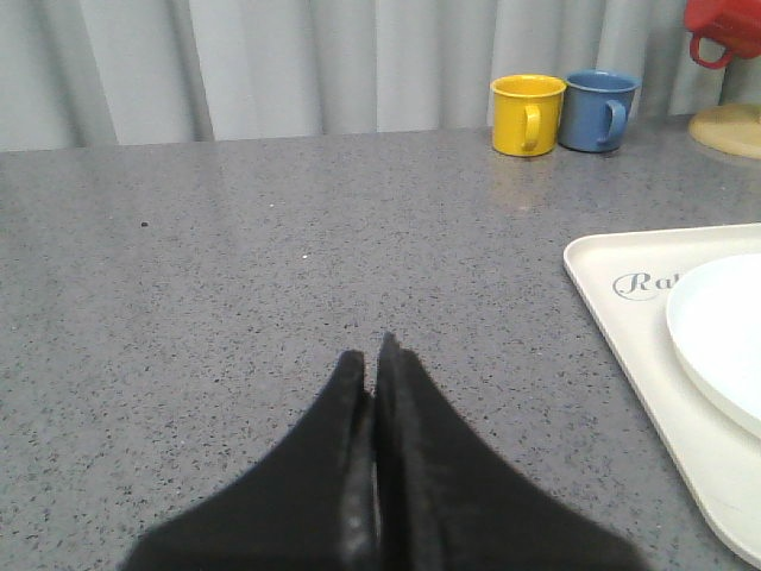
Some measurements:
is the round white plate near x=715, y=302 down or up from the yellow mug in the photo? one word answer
down
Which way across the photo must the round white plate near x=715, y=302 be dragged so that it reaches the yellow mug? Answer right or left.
left
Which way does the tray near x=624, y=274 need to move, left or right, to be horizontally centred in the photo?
left
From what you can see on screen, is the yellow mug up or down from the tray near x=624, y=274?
up
